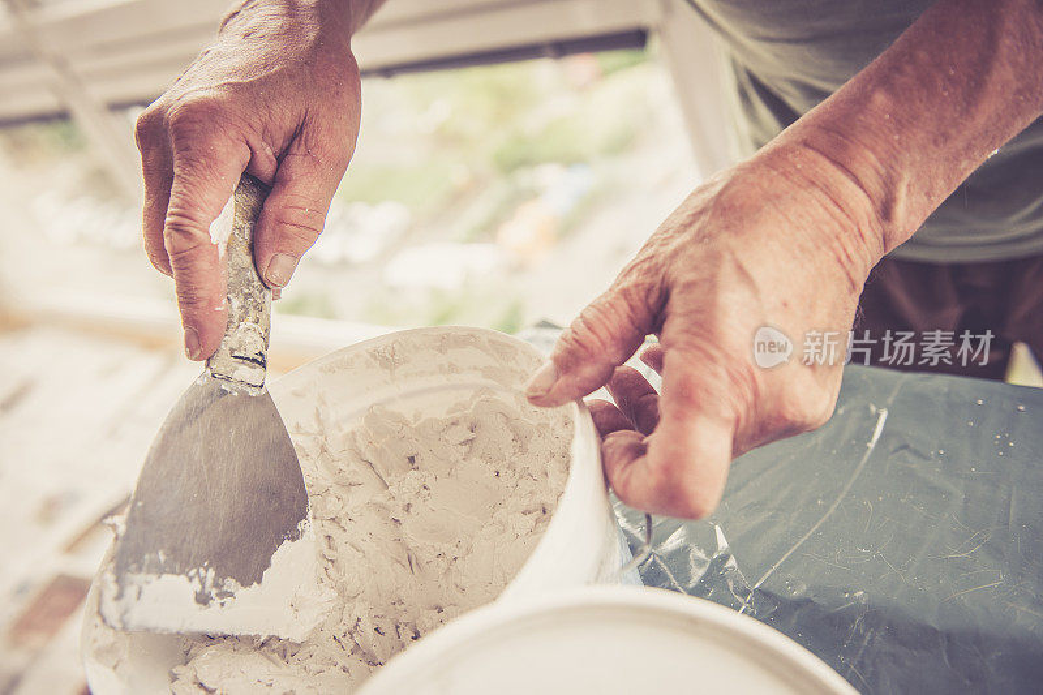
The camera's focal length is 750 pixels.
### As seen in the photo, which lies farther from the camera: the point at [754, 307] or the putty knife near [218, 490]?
putty knife near [218, 490]

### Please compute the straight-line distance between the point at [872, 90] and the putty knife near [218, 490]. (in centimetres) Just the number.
30.9

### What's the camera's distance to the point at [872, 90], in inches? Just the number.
11.1

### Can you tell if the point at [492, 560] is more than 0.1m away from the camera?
yep

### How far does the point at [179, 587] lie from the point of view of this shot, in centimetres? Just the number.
29.5

